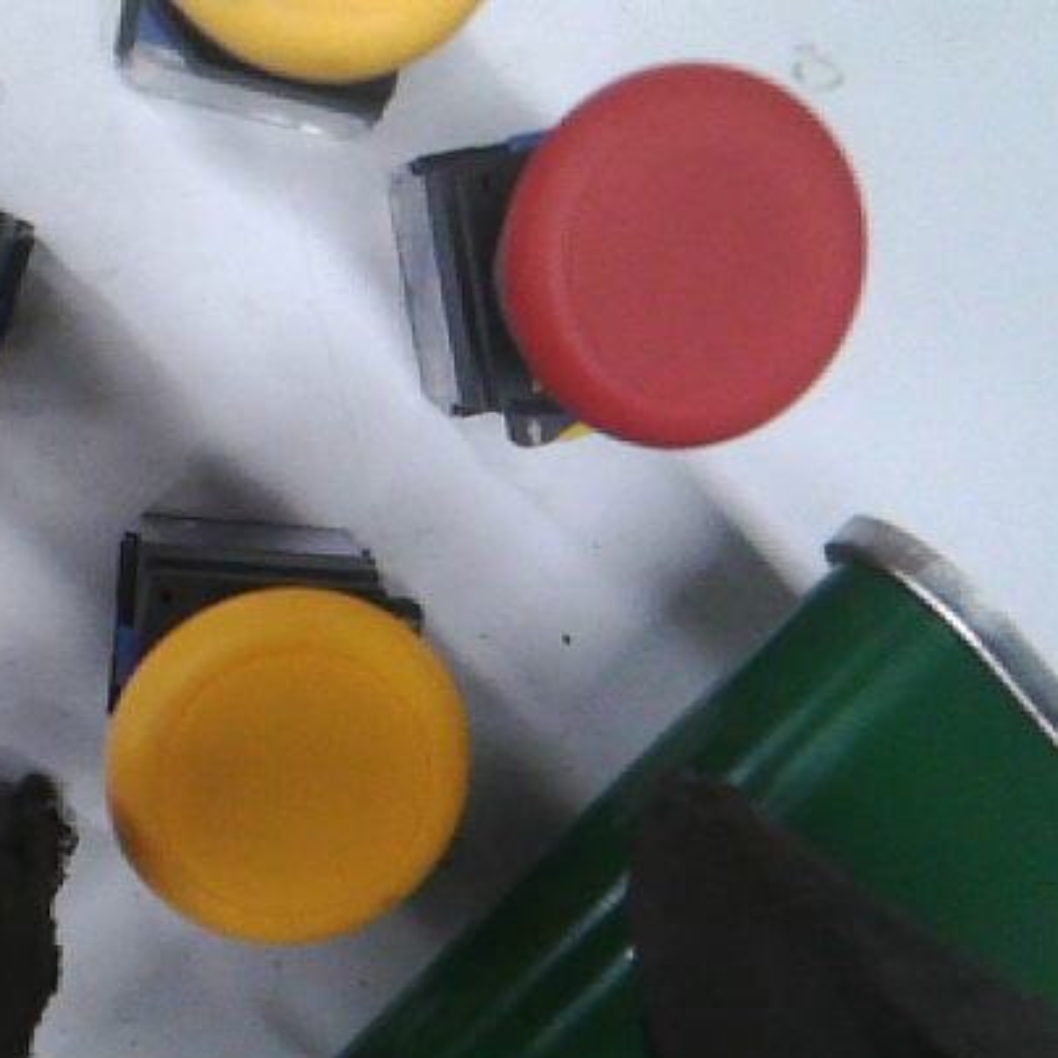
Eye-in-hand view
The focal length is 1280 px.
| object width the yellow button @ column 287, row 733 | 0.037 meters |
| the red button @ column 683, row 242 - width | 0.037 meters |
